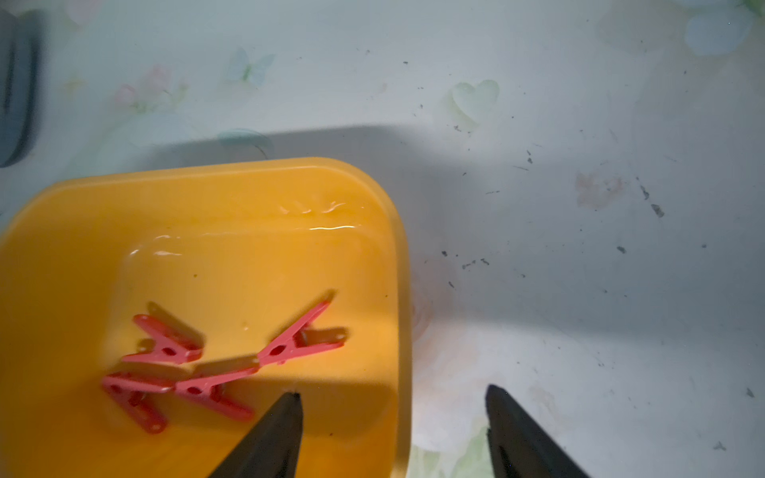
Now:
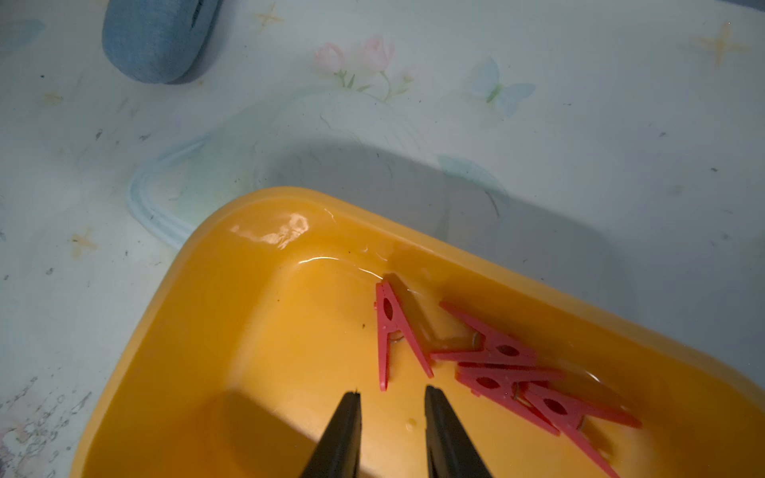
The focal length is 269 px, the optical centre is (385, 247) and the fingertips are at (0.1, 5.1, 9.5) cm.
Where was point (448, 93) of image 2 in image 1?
[215, 85]
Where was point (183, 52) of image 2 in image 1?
[5, 136]
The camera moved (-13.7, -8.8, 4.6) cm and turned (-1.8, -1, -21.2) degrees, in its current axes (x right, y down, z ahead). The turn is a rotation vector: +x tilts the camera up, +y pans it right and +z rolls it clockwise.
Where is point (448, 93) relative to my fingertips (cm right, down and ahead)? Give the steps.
In image 1: (215, 85)
Lens distortion: small
With the camera's turn undone = (215, 85) rotated by (1.8, 1, 21.2) degrees = (290, 24)
Shift in x = 290 - 448 = -158 px
Pixels from centre = 290 - 385 = -95 px
Depth = (focal length · move right - pixels from centre · move ahead) / shift = (269 · (-13.7) - (-95) · 4.6) / (-158) = (-3685.3 - (-437)) / (-158) = -3248.3 / (-158) = 20.6 cm
Right of the camera ≈ 4.8 cm
Down from the camera ≈ -11.0 cm
From the fingertips = (right, down, depth) - fingertips = (4.8, -11.0, 20.6) - (0.1, 5.1, 9.5) = (4.7, -16.1, 11.1) cm
Between the fingers? no
